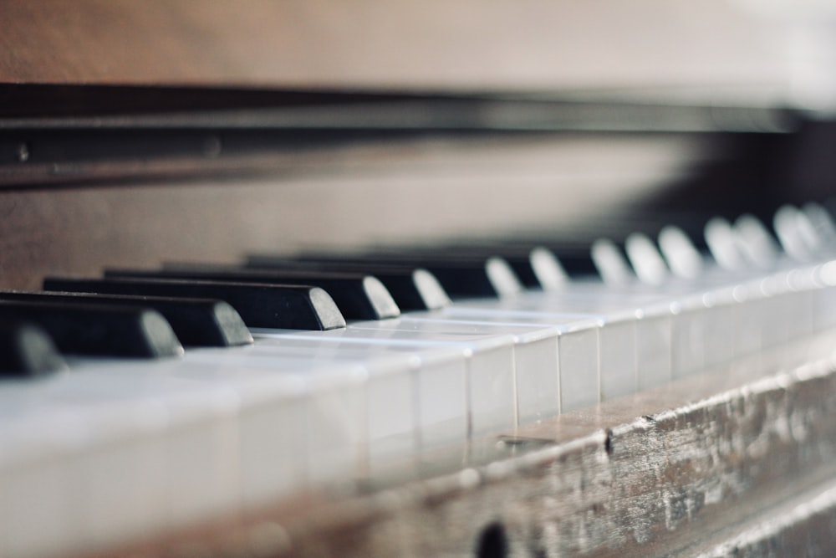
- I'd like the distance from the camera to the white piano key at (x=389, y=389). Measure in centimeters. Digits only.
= 36
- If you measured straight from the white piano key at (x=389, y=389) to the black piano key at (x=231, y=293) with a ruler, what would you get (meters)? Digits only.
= 0.08
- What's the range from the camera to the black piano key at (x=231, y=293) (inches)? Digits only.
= 16
